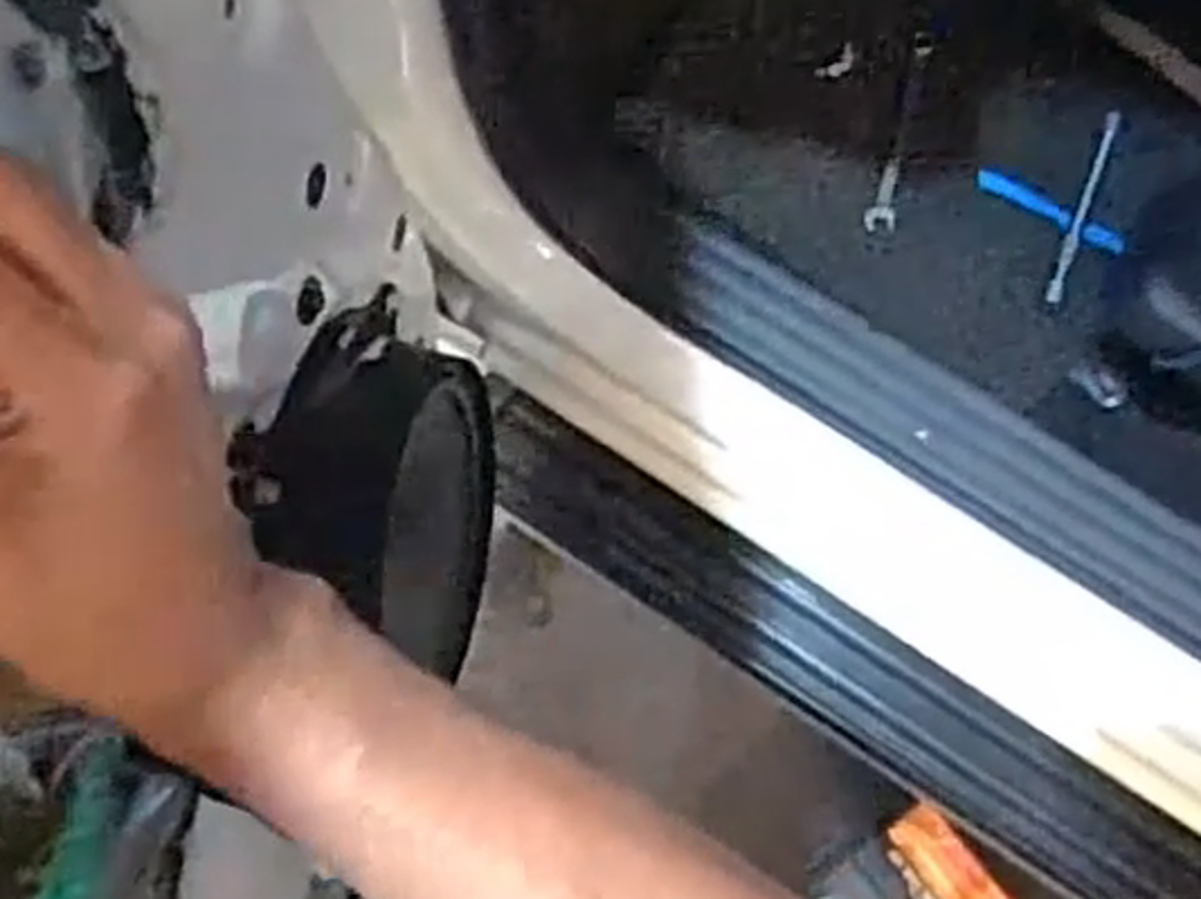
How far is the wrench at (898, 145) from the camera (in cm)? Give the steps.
Opposite edges: (920, 29), (876, 235)
Physical size across the view ~ 14.5 cm
Size in pixels = sqrt((920 - 876)**2 + (235 - 29)**2) = 211 px
Focal length ~ 1420 px
Depth = focal length * physical size / size in pixels = 1420 * 14.5 / 211 = 97.6 cm
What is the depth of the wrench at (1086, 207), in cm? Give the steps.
Opposite edges: (1123, 120), (1049, 308)
Physical size across the view ~ 13.6 cm
Size in pixels = sqrt((1123 - 1049)**2 + (308 - 120)**2) = 202 px
Depth = focal length * physical size / size in pixels = 1420 * 13.6 / 202 = 95.6 cm
